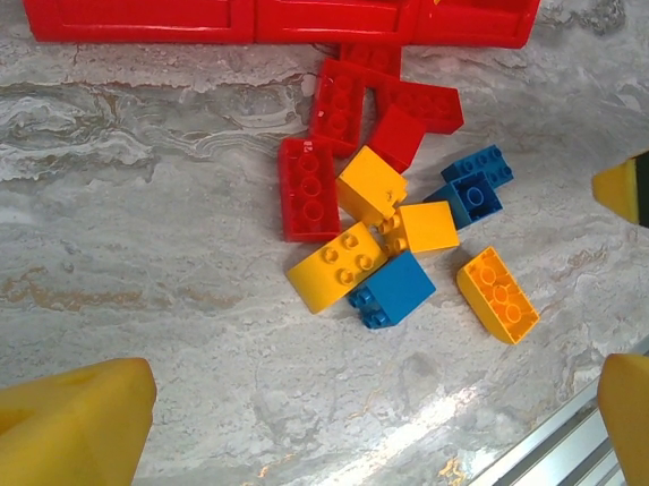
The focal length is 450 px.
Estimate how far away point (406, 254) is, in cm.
28.1
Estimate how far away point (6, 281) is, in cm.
22.3
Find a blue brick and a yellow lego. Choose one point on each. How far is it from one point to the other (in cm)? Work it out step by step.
Blue brick: at (399, 288), depth ≈ 27.2 cm
Yellow lego: at (494, 296), depth ≈ 31.0 cm
Gap across the image ≈ 7.0 cm
Depth gap = 31.0 - 27.2 = 3.8 cm
Total distance = √(gap across the image² + depth gap²) = √(7.0² + 3.8²) = 8.0 cm
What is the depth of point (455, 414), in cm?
29.5
